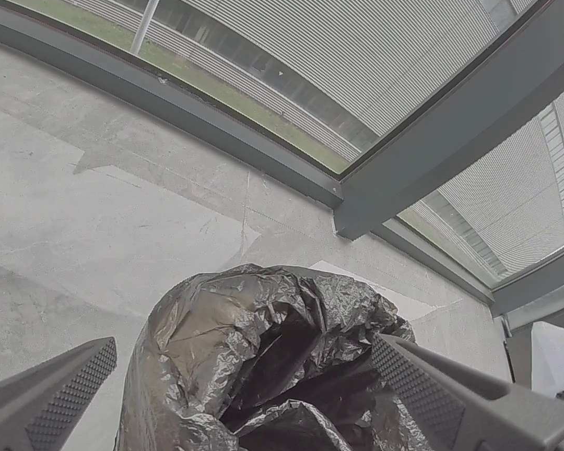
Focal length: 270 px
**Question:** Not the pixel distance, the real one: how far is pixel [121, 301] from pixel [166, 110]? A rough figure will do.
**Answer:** 37 centimeters

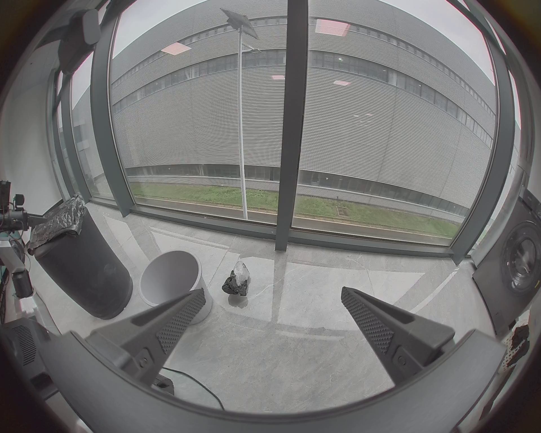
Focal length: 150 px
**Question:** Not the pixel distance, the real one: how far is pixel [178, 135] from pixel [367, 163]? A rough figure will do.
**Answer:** 103 centimeters

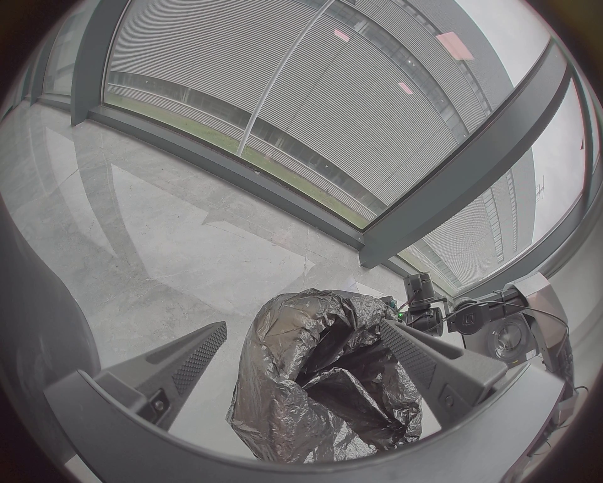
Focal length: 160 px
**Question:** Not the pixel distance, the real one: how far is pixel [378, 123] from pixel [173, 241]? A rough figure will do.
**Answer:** 64 centimeters

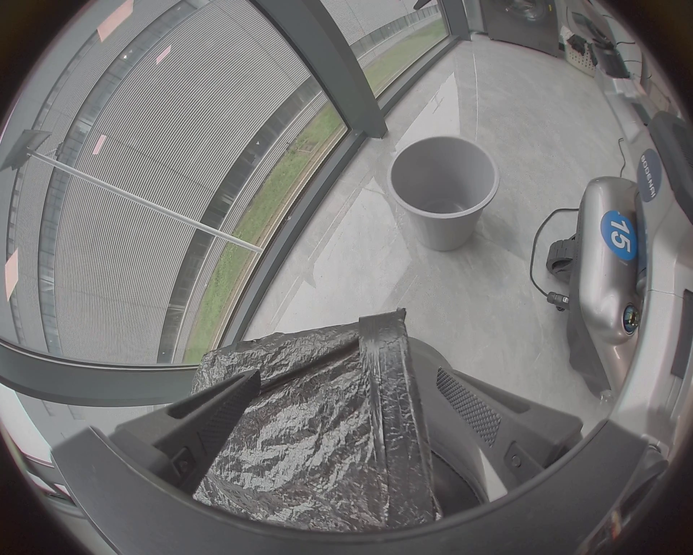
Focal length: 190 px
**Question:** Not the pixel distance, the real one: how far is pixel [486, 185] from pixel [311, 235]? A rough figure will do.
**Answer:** 61 centimeters

